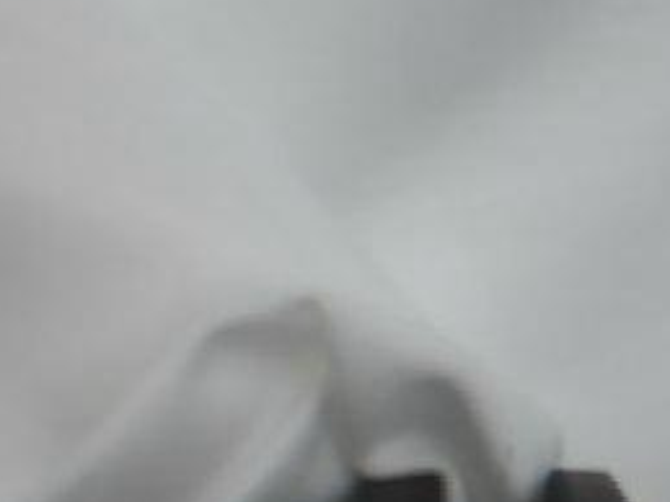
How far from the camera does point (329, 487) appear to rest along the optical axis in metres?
0.132

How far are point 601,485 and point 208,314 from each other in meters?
0.044

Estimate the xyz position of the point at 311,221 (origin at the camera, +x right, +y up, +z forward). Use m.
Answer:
(-0.002, 0.003, 0.134)

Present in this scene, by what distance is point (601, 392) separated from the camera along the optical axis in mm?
145

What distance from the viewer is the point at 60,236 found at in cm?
12.9

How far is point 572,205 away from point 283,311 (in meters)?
0.038

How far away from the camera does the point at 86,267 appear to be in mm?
129

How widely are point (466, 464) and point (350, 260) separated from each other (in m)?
0.024

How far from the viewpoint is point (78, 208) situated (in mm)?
130

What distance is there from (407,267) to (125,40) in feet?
0.122

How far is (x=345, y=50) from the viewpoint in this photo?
0.137 meters

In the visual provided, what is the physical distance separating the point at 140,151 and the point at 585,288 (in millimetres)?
52

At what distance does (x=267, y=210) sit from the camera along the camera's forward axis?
133 millimetres

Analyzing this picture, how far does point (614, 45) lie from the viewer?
14.8 centimetres

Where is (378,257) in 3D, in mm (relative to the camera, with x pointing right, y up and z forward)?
(5, -1, 136)

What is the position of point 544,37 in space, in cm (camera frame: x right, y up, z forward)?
(2.4, 2.5, 14.4)

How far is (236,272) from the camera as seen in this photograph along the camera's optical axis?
0.131 meters
